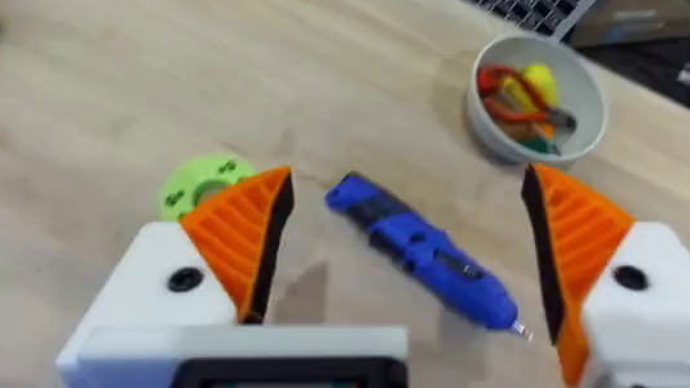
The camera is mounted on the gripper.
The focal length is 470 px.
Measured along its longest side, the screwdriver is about 8.9 in.
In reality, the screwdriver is 2.0 in wide.
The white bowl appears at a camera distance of 19.5 in.
